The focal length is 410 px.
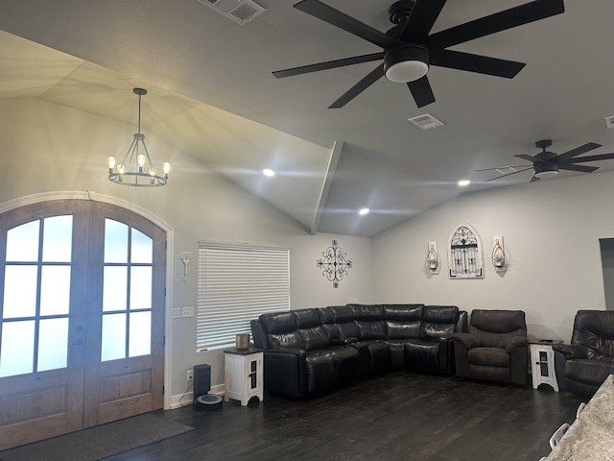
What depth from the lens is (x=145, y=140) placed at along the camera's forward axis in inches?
203

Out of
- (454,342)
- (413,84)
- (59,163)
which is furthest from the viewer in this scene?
(454,342)

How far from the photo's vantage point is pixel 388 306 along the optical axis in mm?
7539

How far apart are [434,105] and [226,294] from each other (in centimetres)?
369

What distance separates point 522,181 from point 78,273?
251 inches

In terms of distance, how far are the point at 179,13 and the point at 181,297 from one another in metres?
3.69

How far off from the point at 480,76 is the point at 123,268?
163 inches

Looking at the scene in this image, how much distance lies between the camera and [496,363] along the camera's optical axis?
5.72 m

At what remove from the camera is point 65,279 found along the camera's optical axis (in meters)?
4.32

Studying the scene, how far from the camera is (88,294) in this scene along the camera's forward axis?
4465 millimetres

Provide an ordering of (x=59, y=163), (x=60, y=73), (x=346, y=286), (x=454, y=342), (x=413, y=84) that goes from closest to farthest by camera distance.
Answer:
(x=413, y=84) → (x=60, y=73) → (x=59, y=163) → (x=454, y=342) → (x=346, y=286)

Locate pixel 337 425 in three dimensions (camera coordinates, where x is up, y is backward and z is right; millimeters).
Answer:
(-2018, -4285, 312)

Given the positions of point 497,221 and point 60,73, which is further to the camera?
point 497,221

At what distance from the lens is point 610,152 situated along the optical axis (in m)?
4.96

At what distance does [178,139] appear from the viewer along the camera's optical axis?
530 cm

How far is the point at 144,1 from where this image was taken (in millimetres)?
2221

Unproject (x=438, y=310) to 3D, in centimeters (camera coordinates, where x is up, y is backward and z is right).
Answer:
(-136, -705, 224)

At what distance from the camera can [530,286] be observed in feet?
21.4

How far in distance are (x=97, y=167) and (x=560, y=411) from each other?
5839mm

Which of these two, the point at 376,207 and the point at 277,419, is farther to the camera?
the point at 376,207

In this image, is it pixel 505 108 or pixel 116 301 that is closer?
pixel 505 108

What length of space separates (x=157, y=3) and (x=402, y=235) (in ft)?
21.4

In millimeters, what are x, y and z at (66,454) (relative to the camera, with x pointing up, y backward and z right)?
(-1985, -3672, -2129)
